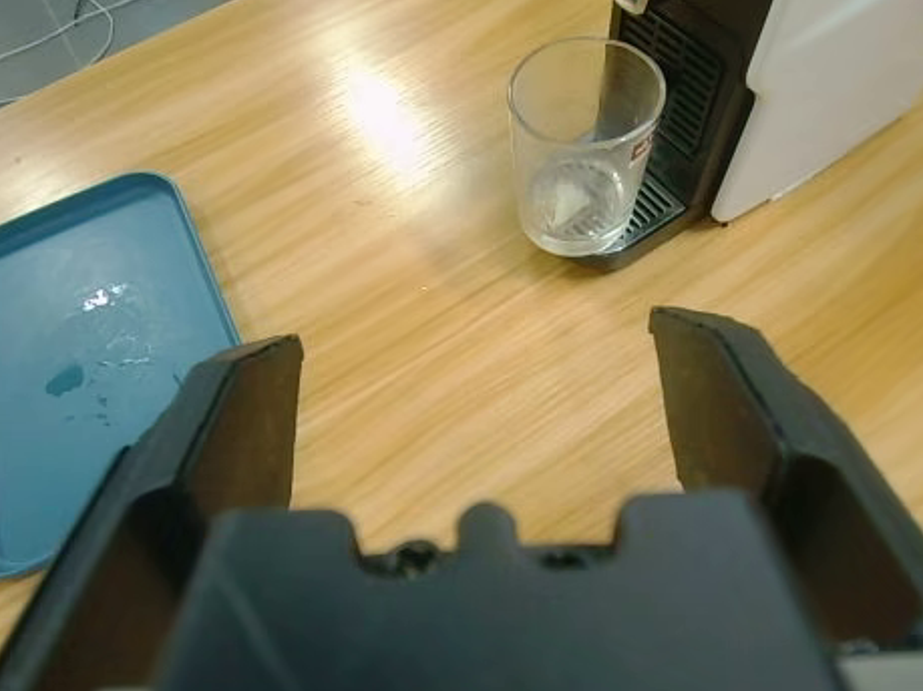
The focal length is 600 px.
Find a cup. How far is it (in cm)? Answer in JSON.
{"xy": [588, 95], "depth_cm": 31.6}
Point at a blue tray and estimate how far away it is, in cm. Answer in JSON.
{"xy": [73, 314], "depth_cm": 37.0}
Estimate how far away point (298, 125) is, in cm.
43.1
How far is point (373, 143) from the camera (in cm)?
41.9
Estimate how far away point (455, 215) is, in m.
0.39
